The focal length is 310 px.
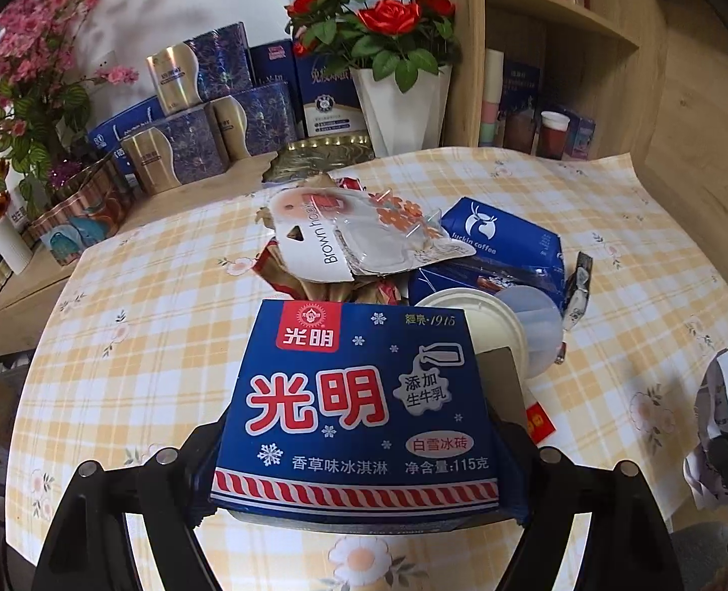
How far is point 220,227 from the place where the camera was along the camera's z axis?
1.285 feet

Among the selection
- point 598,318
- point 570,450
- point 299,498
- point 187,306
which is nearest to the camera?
point 299,498

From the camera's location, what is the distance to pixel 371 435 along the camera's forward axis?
8.1 cm

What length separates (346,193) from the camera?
10.63 inches

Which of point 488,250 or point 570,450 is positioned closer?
point 570,450

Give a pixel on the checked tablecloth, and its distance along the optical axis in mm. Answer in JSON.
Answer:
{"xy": [132, 327], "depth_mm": 281}

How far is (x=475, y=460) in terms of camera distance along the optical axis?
0.076 meters

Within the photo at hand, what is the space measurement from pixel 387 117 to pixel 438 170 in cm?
12.5

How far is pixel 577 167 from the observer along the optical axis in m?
0.504

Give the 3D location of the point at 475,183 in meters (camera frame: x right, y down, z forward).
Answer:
(0.170, -0.172, 0.430)

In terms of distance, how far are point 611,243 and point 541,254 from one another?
181 mm

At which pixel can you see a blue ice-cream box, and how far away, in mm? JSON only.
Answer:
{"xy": [359, 403], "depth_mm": 89}

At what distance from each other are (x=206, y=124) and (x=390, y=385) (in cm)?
65.1

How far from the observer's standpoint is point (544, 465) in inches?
2.53

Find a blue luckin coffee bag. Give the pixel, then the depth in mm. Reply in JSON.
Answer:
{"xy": [499, 242], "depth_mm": 291}

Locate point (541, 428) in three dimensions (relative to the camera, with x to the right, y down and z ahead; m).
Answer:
(0.121, 0.089, 0.171)

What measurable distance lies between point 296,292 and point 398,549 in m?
0.194

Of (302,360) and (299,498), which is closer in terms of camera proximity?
(299,498)

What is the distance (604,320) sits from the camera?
0.821ft

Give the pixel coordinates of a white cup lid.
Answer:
[474, 322]

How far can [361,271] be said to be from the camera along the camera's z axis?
0.208 meters
